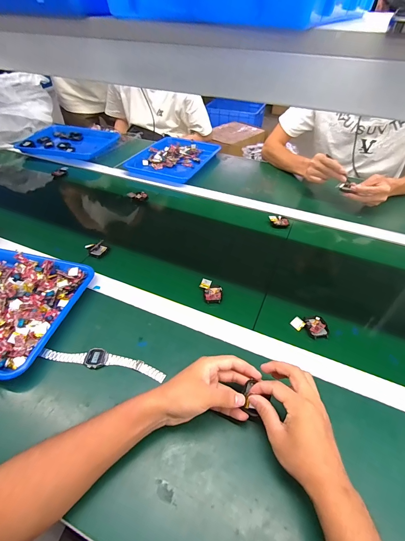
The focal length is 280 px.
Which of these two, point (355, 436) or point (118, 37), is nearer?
point (118, 37)

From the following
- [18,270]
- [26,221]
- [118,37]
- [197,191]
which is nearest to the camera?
[118,37]

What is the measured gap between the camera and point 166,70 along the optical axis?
282 mm

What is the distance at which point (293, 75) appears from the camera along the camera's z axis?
0.243 meters

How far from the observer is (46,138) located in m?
1.038

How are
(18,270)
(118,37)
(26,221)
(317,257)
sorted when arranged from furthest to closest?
(26,221) → (317,257) → (18,270) → (118,37)

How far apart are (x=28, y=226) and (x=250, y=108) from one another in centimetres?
206.1

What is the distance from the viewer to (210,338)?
19.37 inches

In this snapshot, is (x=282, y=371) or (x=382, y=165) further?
(x=382, y=165)

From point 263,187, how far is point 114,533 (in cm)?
83.5

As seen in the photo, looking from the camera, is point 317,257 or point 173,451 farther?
point 317,257

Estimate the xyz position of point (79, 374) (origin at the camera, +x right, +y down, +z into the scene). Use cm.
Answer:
(-19.4, 16.4, 43.6)

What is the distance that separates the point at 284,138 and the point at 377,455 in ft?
2.946

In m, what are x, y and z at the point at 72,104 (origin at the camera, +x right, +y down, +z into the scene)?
(-0.605, -0.769, 1.285)

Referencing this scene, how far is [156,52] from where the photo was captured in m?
0.275

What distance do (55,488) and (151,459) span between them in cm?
11.3

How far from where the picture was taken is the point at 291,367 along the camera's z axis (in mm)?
363

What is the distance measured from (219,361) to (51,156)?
1000 millimetres

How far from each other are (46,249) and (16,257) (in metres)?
1.537

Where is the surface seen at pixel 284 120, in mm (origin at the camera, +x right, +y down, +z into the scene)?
(273, -497, 916)

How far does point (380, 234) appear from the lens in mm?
734

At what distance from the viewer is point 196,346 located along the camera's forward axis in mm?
480

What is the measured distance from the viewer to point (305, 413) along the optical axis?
312 mm
